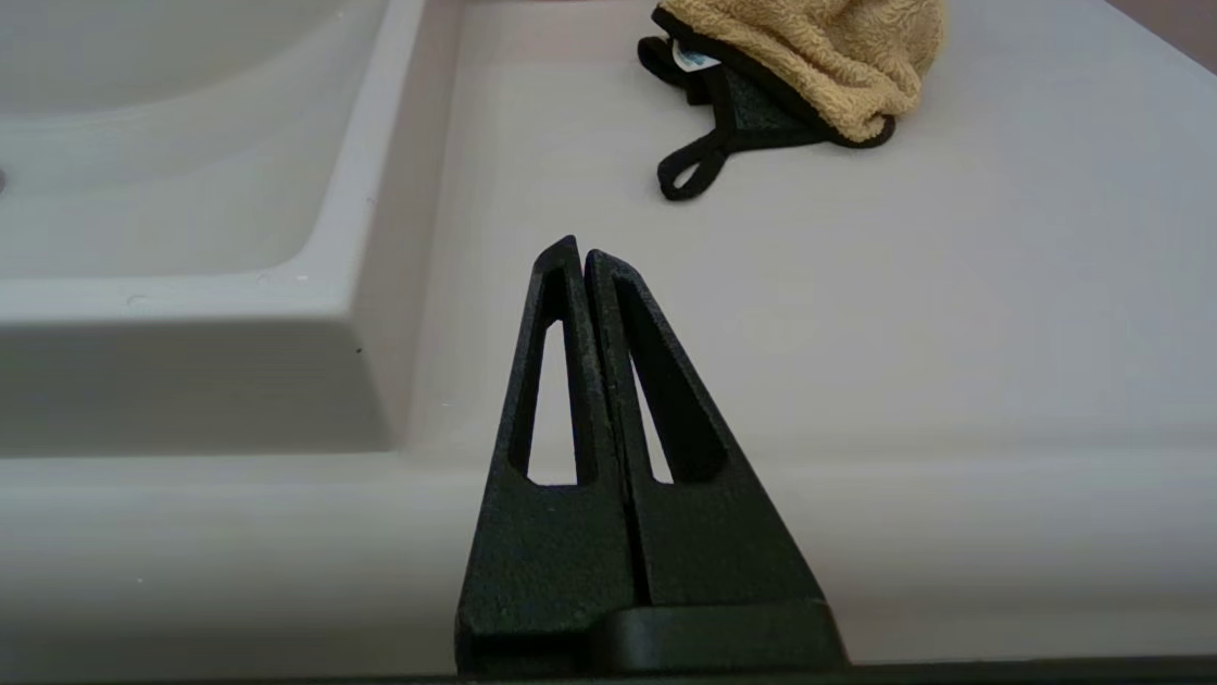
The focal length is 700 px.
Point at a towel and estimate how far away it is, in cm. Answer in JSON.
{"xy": [807, 9], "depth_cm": 29.6}
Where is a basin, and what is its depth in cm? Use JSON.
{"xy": [184, 58], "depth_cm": 40.7}
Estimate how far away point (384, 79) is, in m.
0.255
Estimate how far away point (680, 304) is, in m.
0.250
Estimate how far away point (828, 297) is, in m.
0.251
